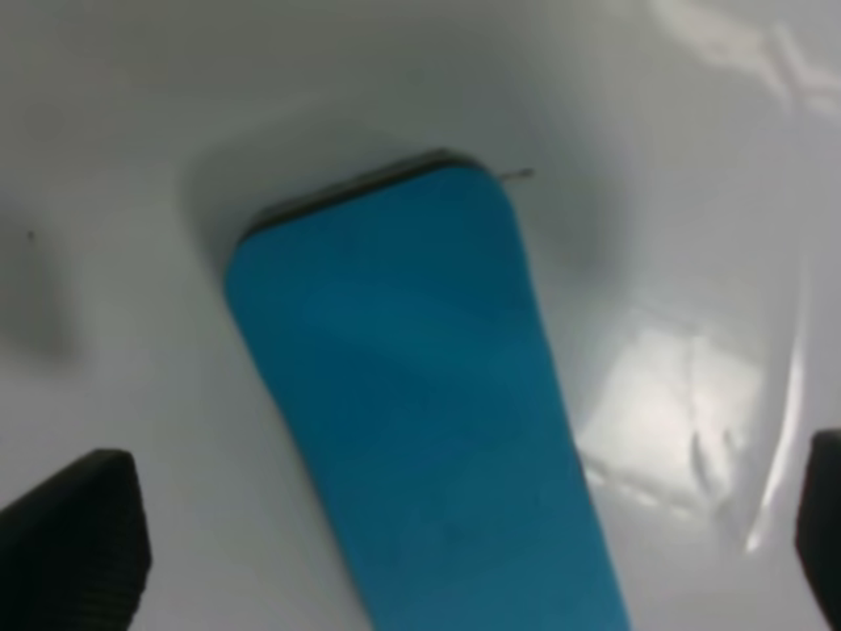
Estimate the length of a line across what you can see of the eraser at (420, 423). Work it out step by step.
True size: about 4.8 cm
Opposite edges: (303, 457), (557, 385)
Size in pixels = sqrt((557 - 303)^2 + (457 - 385)^2) = 264 px
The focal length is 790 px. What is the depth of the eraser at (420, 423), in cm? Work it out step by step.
Distance = focal length * true size / size in pixels = 790 * 4.8 / 264 = 14.4 cm
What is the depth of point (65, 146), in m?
0.133
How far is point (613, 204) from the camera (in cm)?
14.7
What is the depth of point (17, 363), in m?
0.143
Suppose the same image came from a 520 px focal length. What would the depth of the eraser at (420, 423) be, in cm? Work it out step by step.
Distance = focal length * true size / size in pixels = 520 * 4.8 / 264 = 9.5 cm
